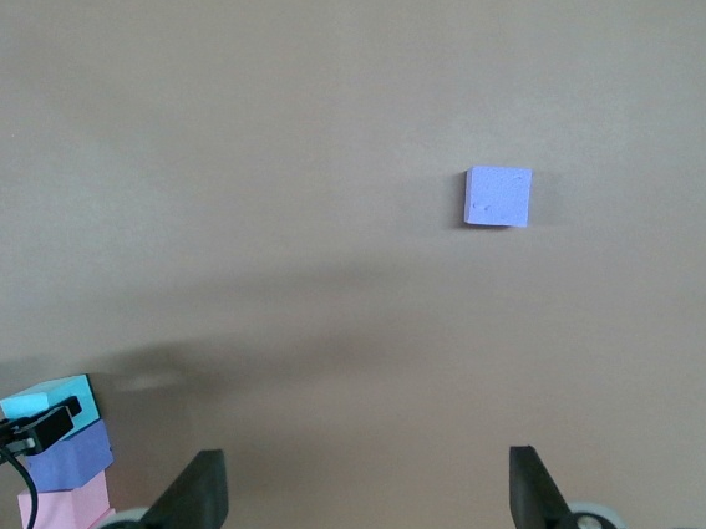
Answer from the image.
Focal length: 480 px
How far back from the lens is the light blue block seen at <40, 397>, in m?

Around 0.518 m.

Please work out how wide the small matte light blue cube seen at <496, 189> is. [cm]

Around 6.5 cm.

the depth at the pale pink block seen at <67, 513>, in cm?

Around 54.0 cm.

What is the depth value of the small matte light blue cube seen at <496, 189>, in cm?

Around 49.2 cm.

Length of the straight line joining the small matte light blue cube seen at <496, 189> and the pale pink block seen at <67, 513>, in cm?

Around 59.5 cm.

